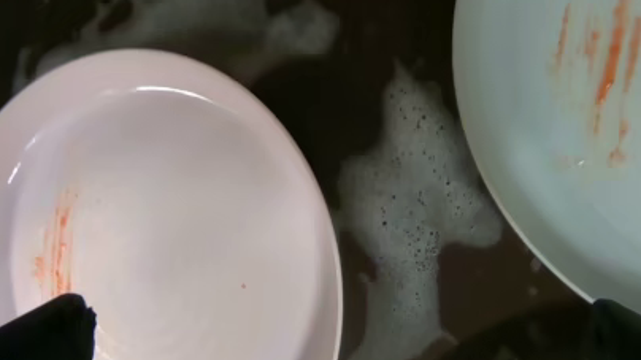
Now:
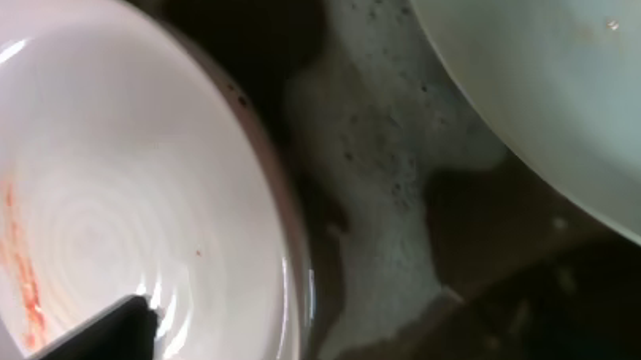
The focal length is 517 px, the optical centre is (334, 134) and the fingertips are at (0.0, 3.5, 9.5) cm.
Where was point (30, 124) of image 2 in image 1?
[102, 158]
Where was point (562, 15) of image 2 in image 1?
[547, 148]
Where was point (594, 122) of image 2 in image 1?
[561, 219]
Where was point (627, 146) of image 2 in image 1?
[582, 239]
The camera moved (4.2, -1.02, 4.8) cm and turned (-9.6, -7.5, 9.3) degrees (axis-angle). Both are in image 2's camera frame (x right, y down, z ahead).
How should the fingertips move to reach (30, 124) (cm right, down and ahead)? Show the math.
Match in image 1: (102, 158)
Lens distortion: small
Without the rotation = (102, 158) rotated by (9.6, 7.5, -9.3) degrees = (179, 103)
Disparity in x = 179 − 30 = 149 px
Pixels from centre = 179 − 334 = -155 px
Depth = (focal length × move right − pixels from centre × move ahead) / disparity = (517 × 4.2 − (-155) × 4.8) / 149 = (2171.4 − (-744)) / 149 = 2915.4 / 149 = 19.6 cm
Right of the camera = (x − centre x) × depth / focal length = (30 − 334) × 19.6 / 517 = -11.5 cm
Down from the camera = (y − centre y) × depth / focal length = (124 − 134) × 19.6 / 517 = -0.4 cm
Offset = (right, down, depth) − fingertips = (-11.5, -0.4, 19.6) − (0.0, 3.5, 9.5) = (-11.5, -3.9, 10.1) cm
Would closing now pinch that exact spot? no
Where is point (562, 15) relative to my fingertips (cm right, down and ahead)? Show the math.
Match in image 1: (547, 148)
Lens distortion: small
Without the rotation = (547, 148) rotated by (9.6, 7.5, -9.3) degrees = (627, 16)
Disparity in x = 627 − 562 = 65 px
Pixels from centre = 627 − 334 = 293 px
Depth = (focal length × move right − pixels from centre × move ahead) / disparity = (517 × 4.2 − 293 × 4.8) / 65 = (2171.4 − 1406.4) / 65 = 765 / 65 = 11.8 cm
Right of the camera = (x − centre x) × depth / focal length = (562 − 334) × 11.8 / 517 = 5.2 cm
Down from the camera = (y − centre y) × depth / focal length = (15 − 134) × 11.8 / 517 = -2.7 cm
Offset = (right, down, depth) − fingertips = (5.2, -2.7, 11.8) − (0.0, 3.5, 9.5) = (5.2, -6.2, 2.3) cm
Would closing now pinch that exact spot? no
